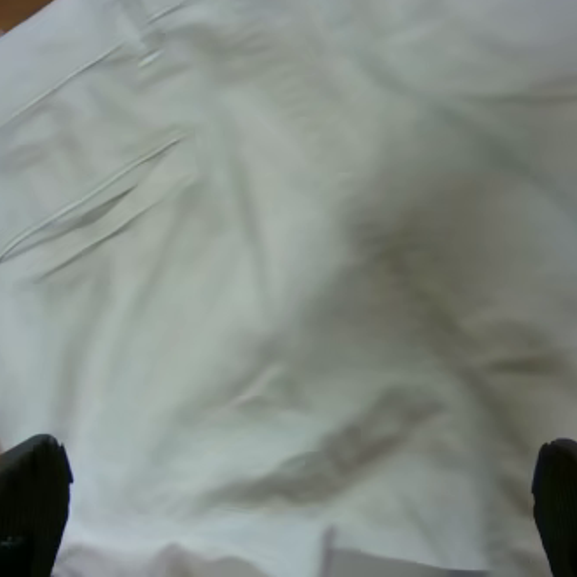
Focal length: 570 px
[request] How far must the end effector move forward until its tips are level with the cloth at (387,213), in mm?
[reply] approximately 187mm
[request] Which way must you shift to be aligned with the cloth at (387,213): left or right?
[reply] right
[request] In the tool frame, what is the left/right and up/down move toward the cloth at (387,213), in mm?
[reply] right 41mm, then down 22mm
